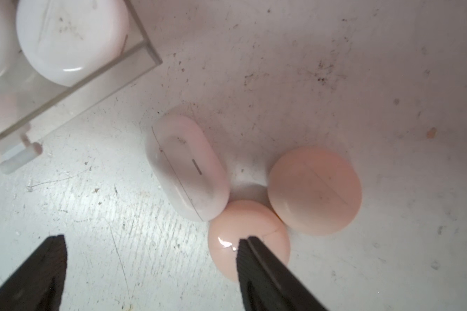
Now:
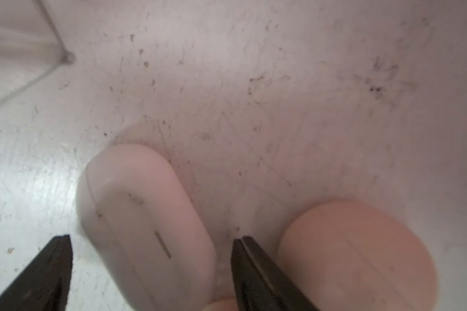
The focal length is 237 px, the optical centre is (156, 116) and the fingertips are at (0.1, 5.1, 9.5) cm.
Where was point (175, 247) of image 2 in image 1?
[203, 168]
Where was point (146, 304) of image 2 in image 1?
[187, 203]
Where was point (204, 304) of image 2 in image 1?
[222, 206]
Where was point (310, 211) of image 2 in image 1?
[286, 154]
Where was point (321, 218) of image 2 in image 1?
[291, 155]
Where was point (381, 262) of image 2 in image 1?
[325, 175]
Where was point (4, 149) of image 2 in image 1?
[96, 124]
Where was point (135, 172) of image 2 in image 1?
[180, 127]
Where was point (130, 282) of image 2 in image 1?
[178, 190]
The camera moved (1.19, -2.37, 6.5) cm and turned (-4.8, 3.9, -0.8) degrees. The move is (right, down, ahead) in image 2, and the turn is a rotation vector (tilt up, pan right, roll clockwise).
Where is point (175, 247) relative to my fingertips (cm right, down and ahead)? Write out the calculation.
In image 1: (203, 168)
Lens distortion: small
Corrected for the turn = (203, 168) rotated by (4.8, -3.9, 0.8) degrees = (185, 148)
Disparity in y = 148 - 247 = -99 px
Pixels from centre = 148 - 116 = 32 px
Depth = (focal length * move down - pixels from centre * move ahead) / disparity = (237 * (-2.37) - 32 * 6.5) / (-99) = (-561.69 - 208) / (-99) = -769.69 / (-99) = 7.8 cm
Right of the camera ≈ 0.6 cm
Down from the camera ≈ 4.0 cm
Offset = (right, down, depth) - fingertips = (0.6, 4.0, 7.8) - (0.1, 5.1, 9.5) = (0.5, -1.1, -1.7) cm
Between the fingers? maybe
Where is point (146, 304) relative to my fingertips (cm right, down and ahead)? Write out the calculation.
In image 1: (187, 203)
Lens distortion: small
Corrected for the turn = (187, 203) rotated by (4.8, -3.9, 0.8) degrees = (169, 181)
Disparity in y = 181 - 304 = -123 px
Pixels from centre = 181 - 116 = 65 px
Depth = (focal length * move down - pixels from centre * move ahead) / disparity = (237 * (-2.37) - 65 * 6.5) / (-123) = (-561.69 - 422.5) / (-123) = -984.19 / (-123) = 8.0 cm
Right of the camera ≈ -0.3 cm
Down from the camera ≈ 5.9 cm
Offset = (right, down, depth) - fingertips = (-0.3, 5.9, 8.0) - (0.1, 5.1, 9.5) = (-0.4, 0.8, -1.5) cm
Between the fingers? yes
